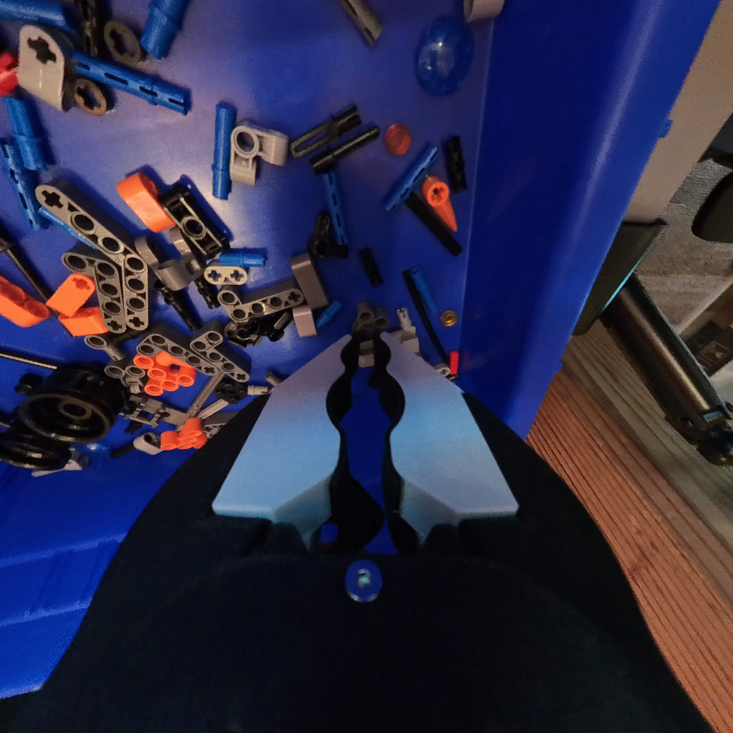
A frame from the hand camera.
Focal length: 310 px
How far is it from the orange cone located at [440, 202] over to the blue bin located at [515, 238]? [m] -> Best guess: 0.029 meters.
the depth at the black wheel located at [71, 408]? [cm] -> It's roughly 13.5 centimeters from the lens.
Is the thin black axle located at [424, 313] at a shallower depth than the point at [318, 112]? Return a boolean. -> False
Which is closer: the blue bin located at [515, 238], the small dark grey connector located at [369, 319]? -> I'd say the blue bin.
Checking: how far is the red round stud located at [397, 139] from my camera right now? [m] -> Depth: 0.097 meters.
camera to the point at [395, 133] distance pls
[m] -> It's about 0.096 meters away.
